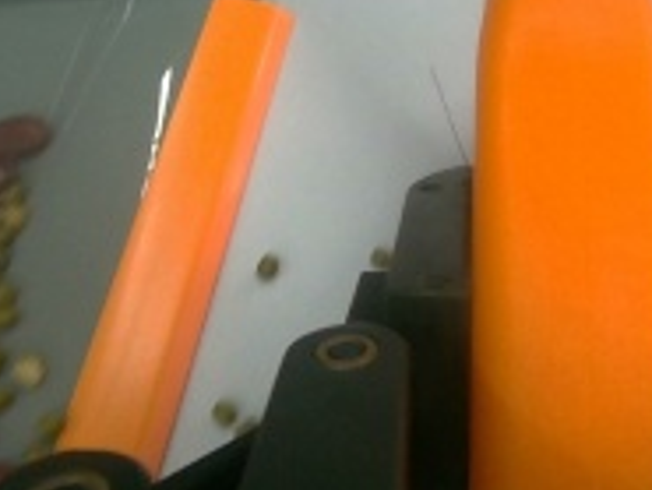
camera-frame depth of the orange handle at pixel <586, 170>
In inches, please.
The depth is 3.1 in.

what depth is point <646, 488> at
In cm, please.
Its depth is about 6.7 cm.

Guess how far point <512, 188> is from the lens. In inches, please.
The camera is 3.1 in from point <512, 188>.

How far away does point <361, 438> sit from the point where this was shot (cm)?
Somewhere near 6.2 cm.

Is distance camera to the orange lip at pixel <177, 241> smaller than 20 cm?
Yes.

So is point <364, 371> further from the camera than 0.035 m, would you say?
Yes.

